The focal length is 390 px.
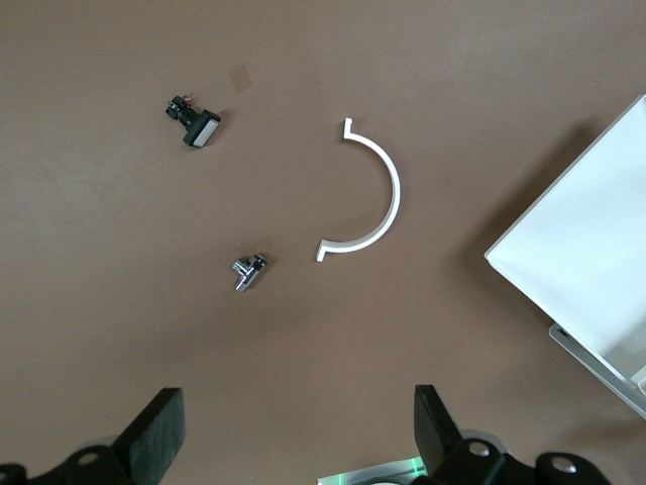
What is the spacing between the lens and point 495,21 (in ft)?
1.576

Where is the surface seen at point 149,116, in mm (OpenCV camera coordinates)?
(-234, -173, 516)

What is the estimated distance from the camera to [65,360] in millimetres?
610

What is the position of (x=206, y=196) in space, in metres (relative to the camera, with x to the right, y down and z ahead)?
(-0.166, -0.070, 0.542)

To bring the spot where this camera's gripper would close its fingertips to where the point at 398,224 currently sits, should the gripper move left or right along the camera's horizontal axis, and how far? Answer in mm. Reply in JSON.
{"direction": "right", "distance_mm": 111}

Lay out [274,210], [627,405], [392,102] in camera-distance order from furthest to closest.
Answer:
[627,405] → [274,210] → [392,102]

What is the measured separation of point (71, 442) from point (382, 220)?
62.8 cm

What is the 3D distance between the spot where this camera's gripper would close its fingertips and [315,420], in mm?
513

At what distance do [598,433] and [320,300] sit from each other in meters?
0.498

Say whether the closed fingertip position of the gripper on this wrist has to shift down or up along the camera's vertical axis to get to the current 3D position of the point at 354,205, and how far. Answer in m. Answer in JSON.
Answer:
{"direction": "up", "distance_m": 0.119}

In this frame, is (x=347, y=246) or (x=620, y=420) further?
(x=620, y=420)

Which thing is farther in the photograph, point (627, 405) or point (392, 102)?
point (627, 405)

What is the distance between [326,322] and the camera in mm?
586

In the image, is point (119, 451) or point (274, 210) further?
point (274, 210)

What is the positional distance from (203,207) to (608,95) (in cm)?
55.4

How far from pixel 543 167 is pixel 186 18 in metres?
0.502

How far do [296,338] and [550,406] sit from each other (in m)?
0.417

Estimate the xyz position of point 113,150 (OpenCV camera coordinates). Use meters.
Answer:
(-0.289, -0.131, 0.528)

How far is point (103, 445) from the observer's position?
11.0 cm

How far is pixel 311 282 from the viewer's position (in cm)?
57.0

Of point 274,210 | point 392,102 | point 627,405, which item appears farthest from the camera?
point 627,405

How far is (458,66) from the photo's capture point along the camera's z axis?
1.621 ft

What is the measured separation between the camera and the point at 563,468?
0.304 ft

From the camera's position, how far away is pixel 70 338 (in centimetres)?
60.1

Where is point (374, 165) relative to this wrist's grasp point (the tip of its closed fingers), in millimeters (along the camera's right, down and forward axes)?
(76, -172, 362)

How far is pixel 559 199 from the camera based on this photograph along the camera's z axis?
0.454 metres

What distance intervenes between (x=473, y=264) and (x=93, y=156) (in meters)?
0.551
